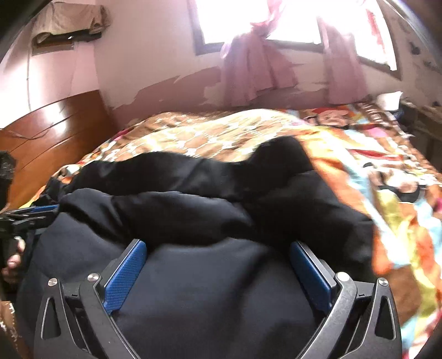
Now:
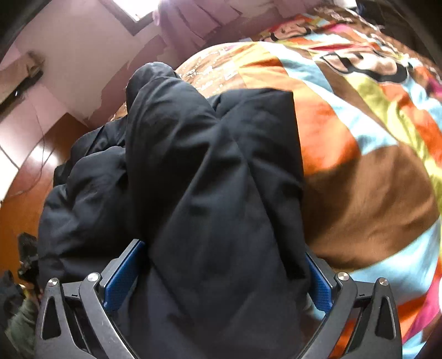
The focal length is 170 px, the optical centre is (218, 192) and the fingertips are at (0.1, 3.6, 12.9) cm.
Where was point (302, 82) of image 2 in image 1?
[359, 195]
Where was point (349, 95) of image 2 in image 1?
[379, 211]
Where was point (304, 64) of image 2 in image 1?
[360, 177]
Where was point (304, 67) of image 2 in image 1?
[360, 180]
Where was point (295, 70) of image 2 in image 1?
[354, 180]
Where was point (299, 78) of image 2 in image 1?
[357, 190]
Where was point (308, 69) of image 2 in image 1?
[363, 182]
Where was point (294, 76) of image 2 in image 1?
[354, 186]
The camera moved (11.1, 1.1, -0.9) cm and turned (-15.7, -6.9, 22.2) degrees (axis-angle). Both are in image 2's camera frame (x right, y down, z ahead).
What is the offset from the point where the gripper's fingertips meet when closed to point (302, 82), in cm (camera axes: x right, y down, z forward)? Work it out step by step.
Same point in image 1: (359, 195)
Lens distortion: too large to triangulate
Depth by eye: about 14.9 cm
Right of the camera: about 9.8 cm
Down from the camera: about -12.7 cm
From the fingertips = (right, down, depth) - fingertips = (9.8, -12.7, 14.9) - (0.1, 3.6, 12.9) = (9.7, -16.3, 2.0) cm
Would the fingertips close on that exact spot? no
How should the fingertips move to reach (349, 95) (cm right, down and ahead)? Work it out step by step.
Same point in image 1: (379, 211)
Lens distortion: too large to triangulate
Depth by eye: about 16.6 cm
Right of the camera: about 19.7 cm
Down from the camera: about -14.6 cm
From the fingertips = (right, down, depth) - fingertips = (19.7, -14.6, 16.6) - (0.1, 3.6, 12.9) = (19.6, -18.2, 3.7) cm
Would the fingertips close on that exact spot? no
